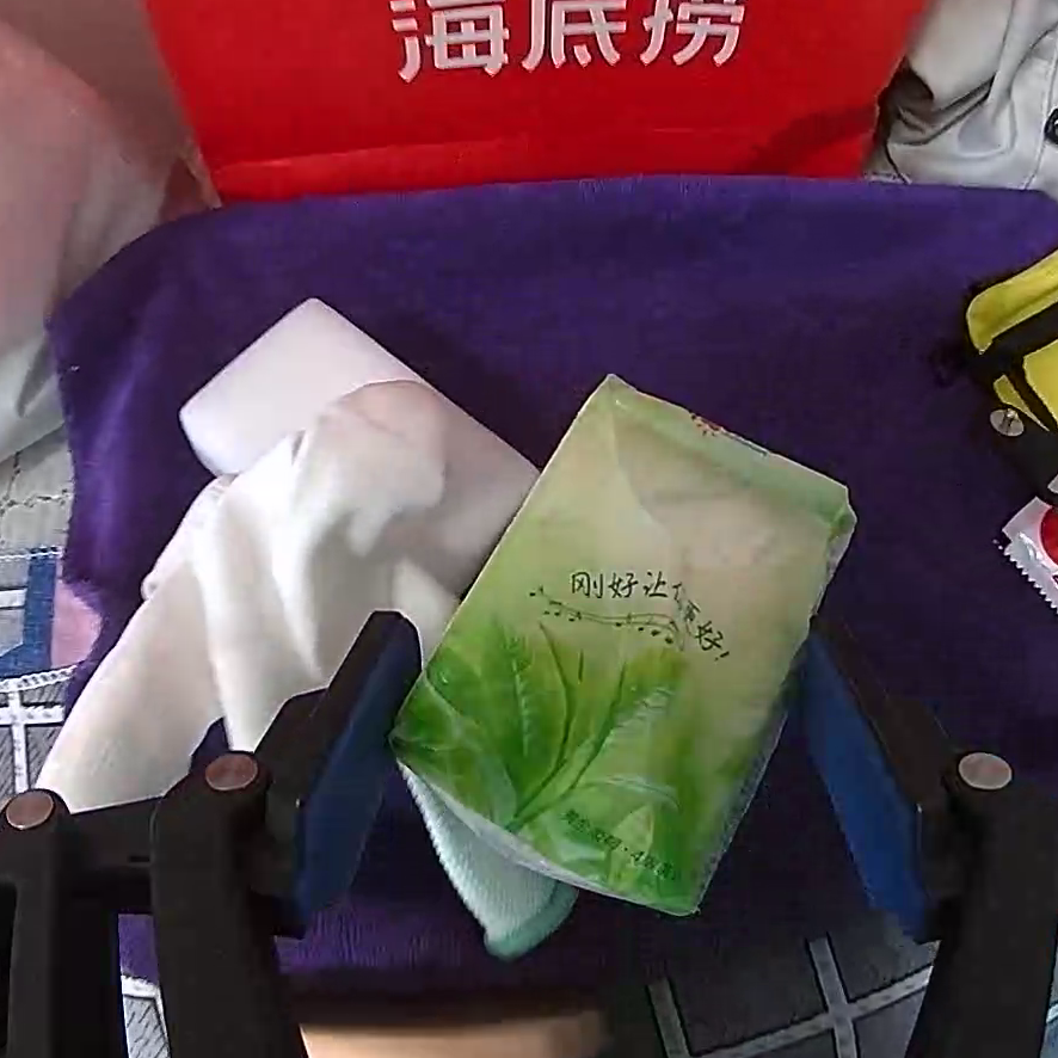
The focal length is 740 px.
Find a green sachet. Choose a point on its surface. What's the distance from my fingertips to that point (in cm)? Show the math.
Where the fingertips would meet: pixel (603, 631), depth: about 13.1 cm
Green sachet: pixel (592, 712), depth: about 10.1 cm
Forward = object depth - fingertip depth = 10.1 - 13.1 = -3.0 cm
Right of the fingertips: about -0.1 cm
Down from the fingertips: about 0.5 cm
Straight-line distance = sqrt(forward^2 + right^2 + down^2) = sqrt((-3.0)^2 + (-0.1)^2 + 0.5^2) = 3.0 cm
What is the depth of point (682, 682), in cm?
10.4
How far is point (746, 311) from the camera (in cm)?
23.9
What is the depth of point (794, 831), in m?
0.16
